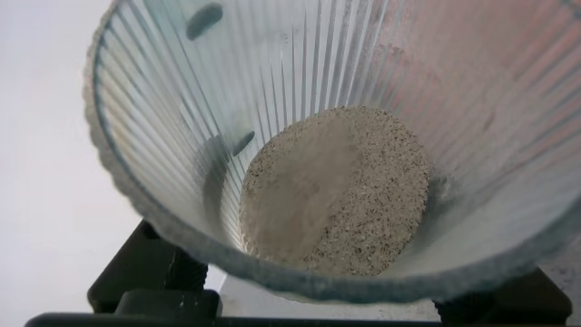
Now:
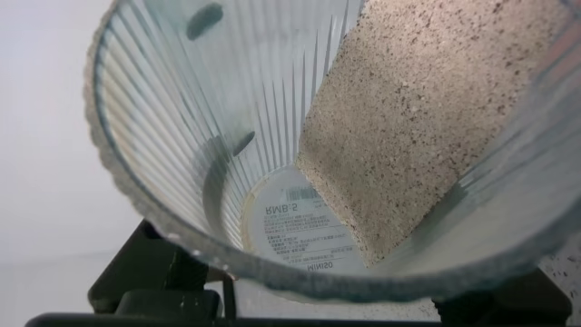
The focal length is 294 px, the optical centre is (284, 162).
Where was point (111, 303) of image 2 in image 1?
on the gripper
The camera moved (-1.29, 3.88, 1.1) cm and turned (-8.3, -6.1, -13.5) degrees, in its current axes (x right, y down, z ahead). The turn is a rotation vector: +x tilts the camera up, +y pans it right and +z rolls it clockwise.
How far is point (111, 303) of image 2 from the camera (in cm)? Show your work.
Match in image 1: it moves with the camera, so can't triangulate
Estimated depth ≈ 7.0 cm
